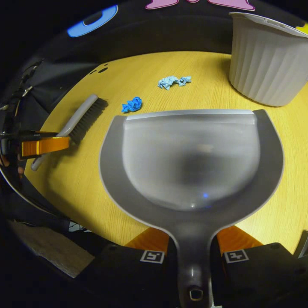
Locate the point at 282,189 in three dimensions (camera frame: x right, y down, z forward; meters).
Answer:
(0.211, 0.069, 0.148)

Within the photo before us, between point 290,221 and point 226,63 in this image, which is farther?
point 226,63

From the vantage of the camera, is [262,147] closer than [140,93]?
Yes

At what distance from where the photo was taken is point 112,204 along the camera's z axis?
23.2 centimetres

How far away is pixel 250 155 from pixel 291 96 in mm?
221

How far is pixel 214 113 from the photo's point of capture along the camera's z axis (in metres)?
0.149

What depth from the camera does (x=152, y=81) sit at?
35.4cm

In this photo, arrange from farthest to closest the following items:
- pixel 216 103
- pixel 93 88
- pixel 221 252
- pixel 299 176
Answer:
pixel 93 88
pixel 216 103
pixel 299 176
pixel 221 252

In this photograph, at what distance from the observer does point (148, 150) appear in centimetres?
17.6

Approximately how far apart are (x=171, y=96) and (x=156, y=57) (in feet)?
1.160

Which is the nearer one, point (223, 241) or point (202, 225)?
point (223, 241)

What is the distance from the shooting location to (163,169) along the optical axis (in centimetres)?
16.2

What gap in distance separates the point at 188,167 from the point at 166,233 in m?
0.088

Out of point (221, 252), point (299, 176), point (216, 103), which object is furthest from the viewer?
point (216, 103)

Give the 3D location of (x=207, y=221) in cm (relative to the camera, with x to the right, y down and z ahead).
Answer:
(4.7, 7.4, 10.7)

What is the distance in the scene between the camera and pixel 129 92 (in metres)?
0.357

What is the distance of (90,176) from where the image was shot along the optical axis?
27.3 centimetres

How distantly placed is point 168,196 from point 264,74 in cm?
28.5

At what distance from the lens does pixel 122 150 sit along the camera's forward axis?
0.185 meters

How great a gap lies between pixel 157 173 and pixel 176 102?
20.7cm

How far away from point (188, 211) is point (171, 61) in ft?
1.737

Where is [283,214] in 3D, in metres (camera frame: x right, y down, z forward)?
(0.207, 0.119, 0.128)

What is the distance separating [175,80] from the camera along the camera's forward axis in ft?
0.988
